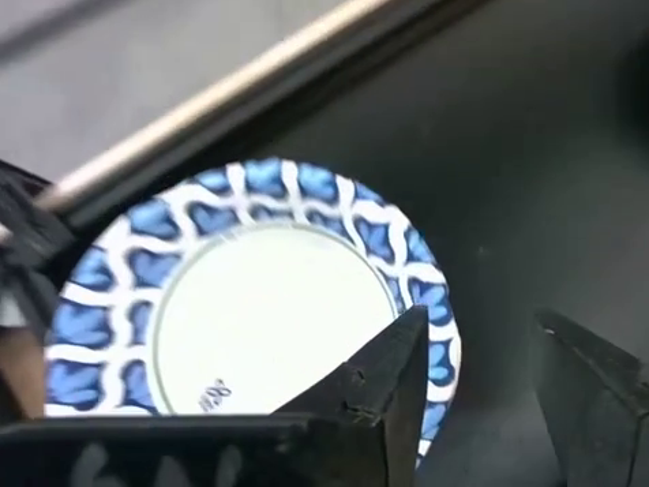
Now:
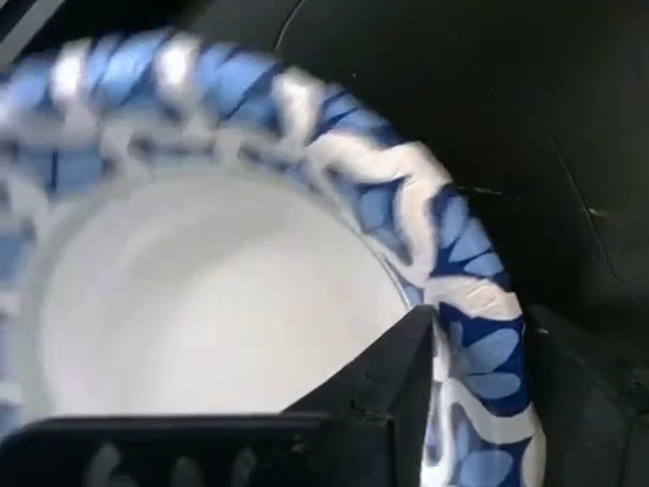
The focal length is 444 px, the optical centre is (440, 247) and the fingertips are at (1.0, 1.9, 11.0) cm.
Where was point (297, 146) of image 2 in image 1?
[345, 204]
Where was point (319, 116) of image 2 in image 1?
[358, 191]
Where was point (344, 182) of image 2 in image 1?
[362, 225]
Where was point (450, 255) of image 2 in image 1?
[415, 255]
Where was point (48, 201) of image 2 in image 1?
[196, 239]
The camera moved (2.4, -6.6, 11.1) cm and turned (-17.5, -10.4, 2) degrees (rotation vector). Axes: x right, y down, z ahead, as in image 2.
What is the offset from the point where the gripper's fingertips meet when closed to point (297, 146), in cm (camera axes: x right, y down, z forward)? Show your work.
In image 1: (345, 204)
Lens distortion: small
Without the rotation = (345, 204) rotated by (17.5, 10.4, -2) degrees = (419, 63)
Parallax in x = 419 - 297 = 122 px
Pixels from centre = 419 - 440 = -21 px
Depth = (focal length * move right - pixels from centre * move ahead) / parallax = (444 * 2.4 - (-21) * 11.1) / 122 = (1065.6 - (-233.1)) / 122 = 1298.7 / 122 = 10.6 cm
Right of the camera = (x - centre x) * depth / focal length = (297 - 440) * 10.6 / 444 = -3.4 cm
Down from the camera = (y - centre y) * depth / focal length = (146 - 247) * 10.6 / 444 = -2.4 cm
Offset = (right, down, depth) - fingertips = (-3.4, -2.4, 10.6) - (1.0, 1.9, 11.0) = (-4.4, -4.3, -0.4) cm
Between the fingers? no
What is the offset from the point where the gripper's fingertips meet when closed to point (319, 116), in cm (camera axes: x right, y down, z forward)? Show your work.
In image 1: (358, 191)
Lens distortion: small
Without the rotation = (358, 191) rotated by (17.5, 10.4, -2) degrees = (432, 47)
Parallax in x = 432 - 319 = 113 px
Pixels from centre = 432 - 440 = -8 px
Depth = (focal length * move right - pixels from centre * move ahead) / parallax = (444 * 2.4 - (-8) * 11.1) / 113 = (1065.6 - (-88.8)) / 113 = 1154.4 / 113 = 10.2 cm
Right of the camera = (x - centre x) * depth / focal length = (319 - 440) * 10.2 / 444 = -2.8 cm
Down from the camera = (y - centre y) * depth / focal length = (116 - 247) * 10.2 / 444 = -3.0 cm
Offset = (right, down, depth) - fingertips = (-2.8, -3.0, 10.2) - (1.0, 1.9, 11.0) = (-3.8, -4.9, -0.8) cm
Between the fingers? no
